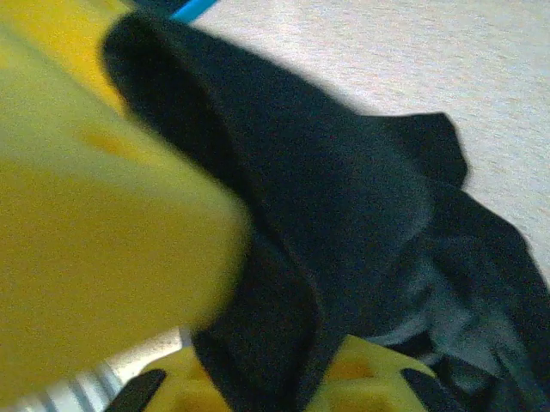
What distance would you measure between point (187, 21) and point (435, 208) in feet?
1.977

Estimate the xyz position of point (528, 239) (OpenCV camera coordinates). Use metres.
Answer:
(0.214, 0.025, 0.282)

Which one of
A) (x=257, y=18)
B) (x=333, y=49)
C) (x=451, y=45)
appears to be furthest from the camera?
(x=257, y=18)

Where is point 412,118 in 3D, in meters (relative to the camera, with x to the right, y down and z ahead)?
(0.151, -0.101, 0.371)

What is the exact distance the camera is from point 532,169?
12.25 inches

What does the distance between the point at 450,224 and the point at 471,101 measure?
0.611ft

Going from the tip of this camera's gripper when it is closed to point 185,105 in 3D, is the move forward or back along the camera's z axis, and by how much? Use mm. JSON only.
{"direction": "back", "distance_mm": 44}

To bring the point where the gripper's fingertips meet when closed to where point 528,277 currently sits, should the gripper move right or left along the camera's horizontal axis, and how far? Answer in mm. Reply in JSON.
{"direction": "right", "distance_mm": 185}

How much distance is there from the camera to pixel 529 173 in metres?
0.310

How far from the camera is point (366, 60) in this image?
443mm

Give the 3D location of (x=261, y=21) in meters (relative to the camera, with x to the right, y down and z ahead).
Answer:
(-0.024, -0.313, 0.557)

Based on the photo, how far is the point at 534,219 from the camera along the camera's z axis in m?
0.289

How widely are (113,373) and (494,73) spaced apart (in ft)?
1.690

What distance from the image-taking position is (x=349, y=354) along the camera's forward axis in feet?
0.237

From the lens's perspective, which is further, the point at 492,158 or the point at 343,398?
the point at 492,158

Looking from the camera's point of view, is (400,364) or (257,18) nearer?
(400,364)

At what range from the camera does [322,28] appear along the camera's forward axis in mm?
503

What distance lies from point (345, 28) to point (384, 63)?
102 mm

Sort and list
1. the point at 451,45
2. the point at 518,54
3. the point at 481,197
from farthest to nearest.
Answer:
the point at 451,45, the point at 518,54, the point at 481,197

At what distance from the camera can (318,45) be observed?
48.6 centimetres

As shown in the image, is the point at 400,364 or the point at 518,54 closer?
the point at 400,364

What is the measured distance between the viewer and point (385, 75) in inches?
16.54

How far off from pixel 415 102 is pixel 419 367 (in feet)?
1.255

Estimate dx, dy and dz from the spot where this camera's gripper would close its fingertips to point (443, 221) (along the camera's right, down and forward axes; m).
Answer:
(0.129, -0.026, 0.169)

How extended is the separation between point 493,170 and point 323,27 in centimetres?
32.9

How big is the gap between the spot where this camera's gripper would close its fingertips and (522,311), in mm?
225

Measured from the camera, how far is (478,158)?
33.1cm
